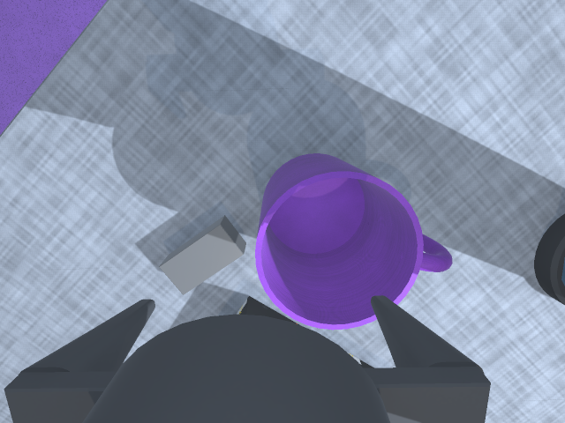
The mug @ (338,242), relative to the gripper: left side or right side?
Going by the photo, right.

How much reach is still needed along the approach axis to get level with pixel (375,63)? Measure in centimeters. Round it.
Something like 15 centimeters.

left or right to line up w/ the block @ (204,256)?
From what I can see, left.

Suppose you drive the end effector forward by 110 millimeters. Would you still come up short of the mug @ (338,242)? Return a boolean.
true

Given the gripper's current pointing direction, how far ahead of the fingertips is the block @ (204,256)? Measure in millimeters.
It's 118 millimeters.

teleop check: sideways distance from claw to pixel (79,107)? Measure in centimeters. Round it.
Estimate: 14 centimeters left.

